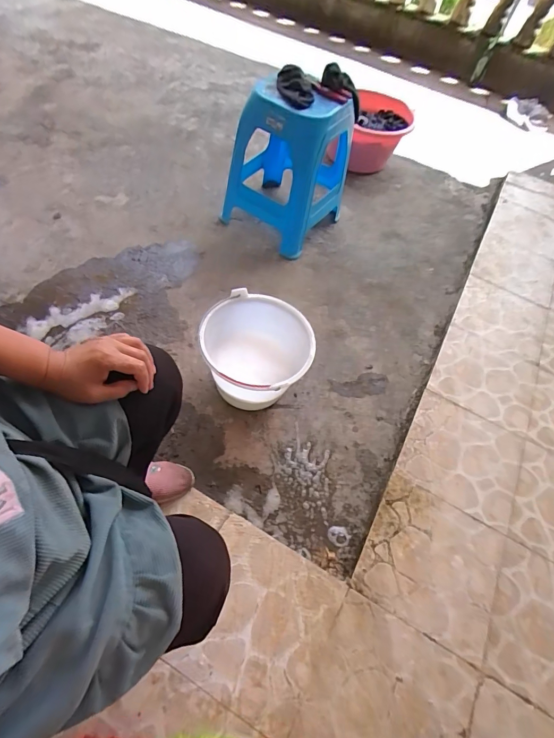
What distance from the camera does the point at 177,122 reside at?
5.858ft

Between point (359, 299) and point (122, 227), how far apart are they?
0.889 metres

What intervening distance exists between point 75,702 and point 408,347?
116.0 centimetres

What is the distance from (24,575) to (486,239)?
67.00 inches

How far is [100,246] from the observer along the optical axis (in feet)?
4.289

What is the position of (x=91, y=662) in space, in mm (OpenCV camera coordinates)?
(-182, 286, 354)

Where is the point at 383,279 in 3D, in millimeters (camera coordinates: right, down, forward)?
(372, -320, 1402)

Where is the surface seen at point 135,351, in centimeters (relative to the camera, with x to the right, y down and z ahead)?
(-18.6, -2.3, 49.2)

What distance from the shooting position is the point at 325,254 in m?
1.435

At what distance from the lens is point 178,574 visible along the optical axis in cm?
42.2

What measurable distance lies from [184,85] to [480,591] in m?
2.427

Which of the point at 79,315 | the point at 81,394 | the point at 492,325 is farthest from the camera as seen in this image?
the point at 492,325

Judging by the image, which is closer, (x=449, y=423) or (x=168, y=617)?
(x=168, y=617)

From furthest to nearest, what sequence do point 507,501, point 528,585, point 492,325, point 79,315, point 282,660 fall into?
point 492,325
point 79,315
point 507,501
point 528,585
point 282,660

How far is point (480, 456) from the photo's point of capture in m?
1.028

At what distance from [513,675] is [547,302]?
44.09 inches

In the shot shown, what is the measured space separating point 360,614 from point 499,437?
0.598m

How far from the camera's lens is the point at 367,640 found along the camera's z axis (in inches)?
29.86

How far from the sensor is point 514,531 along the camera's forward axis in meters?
0.932

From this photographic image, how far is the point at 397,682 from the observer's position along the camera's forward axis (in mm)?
728

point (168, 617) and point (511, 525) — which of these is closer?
point (168, 617)

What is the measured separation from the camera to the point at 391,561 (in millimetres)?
850
